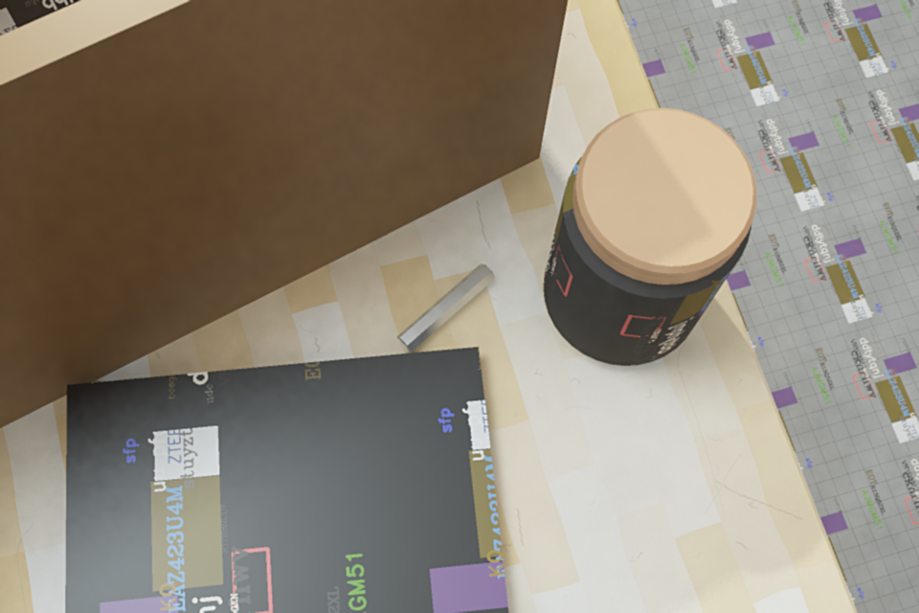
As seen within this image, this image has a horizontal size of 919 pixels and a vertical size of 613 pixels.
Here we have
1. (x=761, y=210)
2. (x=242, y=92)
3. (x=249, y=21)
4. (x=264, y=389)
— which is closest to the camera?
(x=249, y=21)

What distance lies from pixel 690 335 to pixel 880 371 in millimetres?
944

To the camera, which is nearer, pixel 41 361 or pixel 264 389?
pixel 41 361

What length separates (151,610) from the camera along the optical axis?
1.515 ft

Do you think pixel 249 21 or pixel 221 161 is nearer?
pixel 249 21

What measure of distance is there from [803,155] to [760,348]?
0.867 feet

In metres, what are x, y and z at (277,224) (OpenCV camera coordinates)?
(-0.072, -0.032, 0.461)

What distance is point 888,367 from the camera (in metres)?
1.373

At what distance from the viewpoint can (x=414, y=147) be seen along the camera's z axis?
464 millimetres

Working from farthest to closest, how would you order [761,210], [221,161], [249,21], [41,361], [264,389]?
1. [761,210]
2. [264,389]
3. [41,361]
4. [221,161]
5. [249,21]

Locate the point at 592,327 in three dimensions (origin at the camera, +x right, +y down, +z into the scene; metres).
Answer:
(0.054, 0.008, 0.472)

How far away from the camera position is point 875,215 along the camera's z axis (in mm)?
1438

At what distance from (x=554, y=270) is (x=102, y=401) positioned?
0.197 meters

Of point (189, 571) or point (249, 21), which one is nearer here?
point (249, 21)

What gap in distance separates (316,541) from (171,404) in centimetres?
8.5

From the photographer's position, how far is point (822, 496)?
1.322 metres

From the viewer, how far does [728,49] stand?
4.958 feet

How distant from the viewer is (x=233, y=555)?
469mm

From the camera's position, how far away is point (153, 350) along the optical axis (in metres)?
0.508

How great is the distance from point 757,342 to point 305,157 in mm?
1045

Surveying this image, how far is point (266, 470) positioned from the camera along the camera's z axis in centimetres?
48.1

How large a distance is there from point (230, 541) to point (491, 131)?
7.87 inches

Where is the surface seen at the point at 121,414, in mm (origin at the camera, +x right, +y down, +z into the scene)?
(-142, 45, 487)
